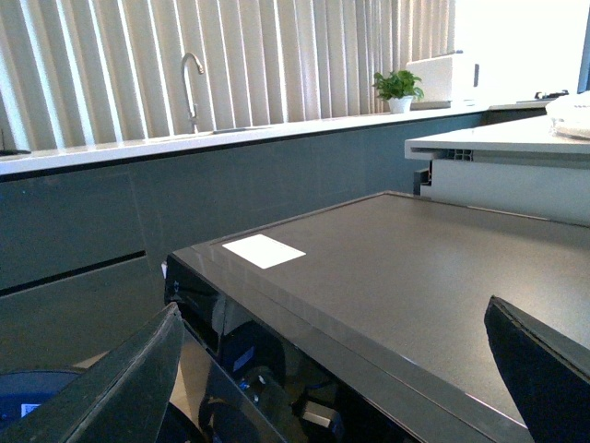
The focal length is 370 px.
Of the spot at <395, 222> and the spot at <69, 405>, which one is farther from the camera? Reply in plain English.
The spot at <395, 222>, by depth.
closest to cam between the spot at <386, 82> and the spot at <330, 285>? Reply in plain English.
The spot at <330, 285> is nearer.
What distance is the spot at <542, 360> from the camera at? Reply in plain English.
80 millimetres or so.
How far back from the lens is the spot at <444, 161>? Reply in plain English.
Somewhere near 744 millimetres.
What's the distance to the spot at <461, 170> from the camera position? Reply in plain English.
Looks like 720 millimetres.
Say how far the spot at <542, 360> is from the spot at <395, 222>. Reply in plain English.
That's roughly 566 millimetres.
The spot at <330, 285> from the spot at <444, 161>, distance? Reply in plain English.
It comes to 459 millimetres.
